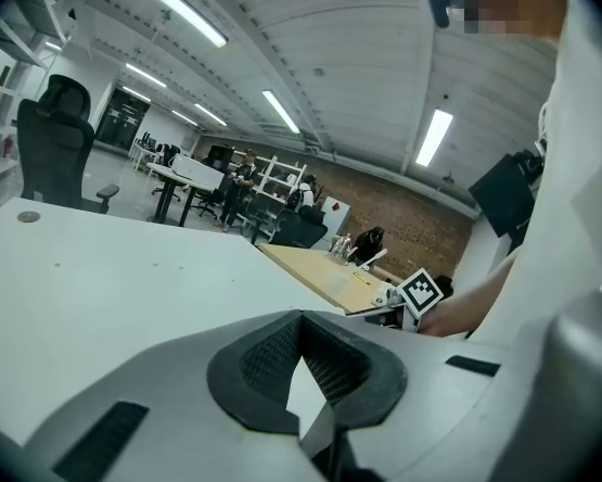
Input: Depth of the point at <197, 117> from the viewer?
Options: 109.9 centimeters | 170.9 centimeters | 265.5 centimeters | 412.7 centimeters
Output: 412.7 centimeters
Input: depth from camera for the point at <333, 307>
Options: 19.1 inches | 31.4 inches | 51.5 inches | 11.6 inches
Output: 19.1 inches
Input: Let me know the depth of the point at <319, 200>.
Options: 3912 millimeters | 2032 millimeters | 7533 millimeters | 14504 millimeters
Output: 3912 millimeters
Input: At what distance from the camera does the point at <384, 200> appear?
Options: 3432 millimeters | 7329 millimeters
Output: 3432 millimeters
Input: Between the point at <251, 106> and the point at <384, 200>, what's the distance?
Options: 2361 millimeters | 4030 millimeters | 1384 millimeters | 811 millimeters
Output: 4030 millimeters
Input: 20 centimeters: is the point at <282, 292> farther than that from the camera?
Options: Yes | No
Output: Yes
